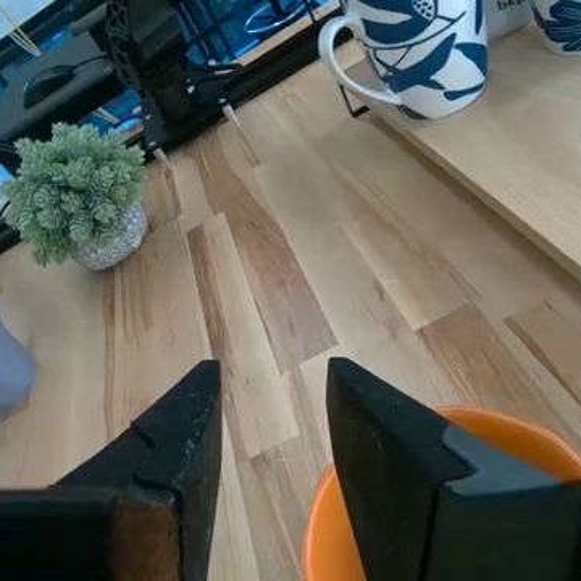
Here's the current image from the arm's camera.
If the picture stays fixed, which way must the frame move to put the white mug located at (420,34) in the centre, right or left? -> Right
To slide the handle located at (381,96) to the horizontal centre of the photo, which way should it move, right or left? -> Left
